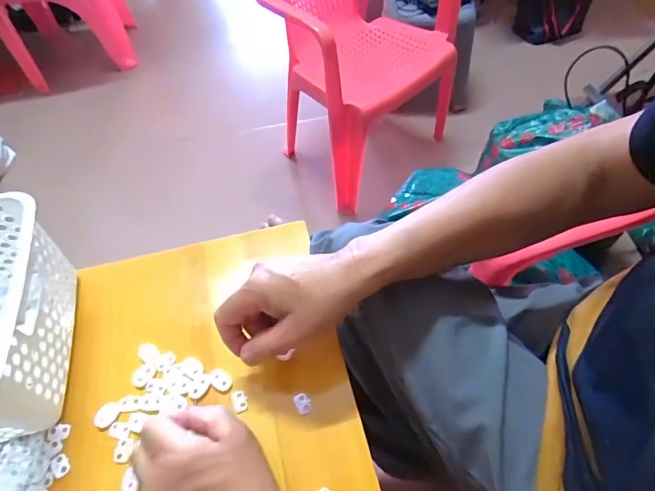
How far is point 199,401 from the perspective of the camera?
15.04 inches

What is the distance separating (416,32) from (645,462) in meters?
1.069

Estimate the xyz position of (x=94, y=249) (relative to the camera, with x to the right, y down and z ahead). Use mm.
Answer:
(-719, 11, 1280)

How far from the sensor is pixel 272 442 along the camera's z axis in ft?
1.200

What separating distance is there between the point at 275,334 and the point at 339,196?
794 mm

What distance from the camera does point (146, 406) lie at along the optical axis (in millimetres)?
381

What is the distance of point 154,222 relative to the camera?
3.908ft

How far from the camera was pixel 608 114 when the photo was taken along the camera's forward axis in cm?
81.6

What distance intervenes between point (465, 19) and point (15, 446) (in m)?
1.251

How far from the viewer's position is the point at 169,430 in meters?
0.302

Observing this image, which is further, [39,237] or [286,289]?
[39,237]

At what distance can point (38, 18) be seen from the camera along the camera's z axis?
165.3cm

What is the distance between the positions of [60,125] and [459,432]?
5.681ft

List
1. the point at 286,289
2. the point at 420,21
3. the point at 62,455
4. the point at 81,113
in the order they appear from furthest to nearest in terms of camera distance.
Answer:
the point at 81,113 > the point at 420,21 > the point at 62,455 > the point at 286,289

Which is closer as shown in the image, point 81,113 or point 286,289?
point 286,289

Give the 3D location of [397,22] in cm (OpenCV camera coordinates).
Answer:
(18.8, -59.6, 109.3)

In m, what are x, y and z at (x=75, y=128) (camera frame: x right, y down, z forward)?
(-0.909, -0.423, 1.499)

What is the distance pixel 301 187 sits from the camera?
1.283 metres

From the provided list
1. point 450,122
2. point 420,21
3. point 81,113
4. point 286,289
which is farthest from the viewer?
point 81,113

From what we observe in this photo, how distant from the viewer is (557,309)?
1.553 ft

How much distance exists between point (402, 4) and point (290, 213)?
0.685m

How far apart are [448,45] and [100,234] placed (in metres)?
1.123
